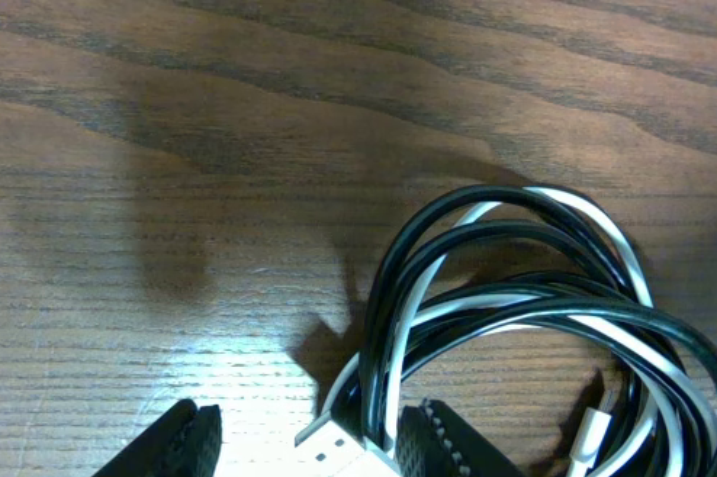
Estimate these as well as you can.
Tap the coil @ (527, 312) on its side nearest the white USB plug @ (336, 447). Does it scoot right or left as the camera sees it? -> right
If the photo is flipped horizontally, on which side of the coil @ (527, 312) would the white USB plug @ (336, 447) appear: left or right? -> right
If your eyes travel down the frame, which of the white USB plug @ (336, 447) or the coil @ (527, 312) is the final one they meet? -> the white USB plug
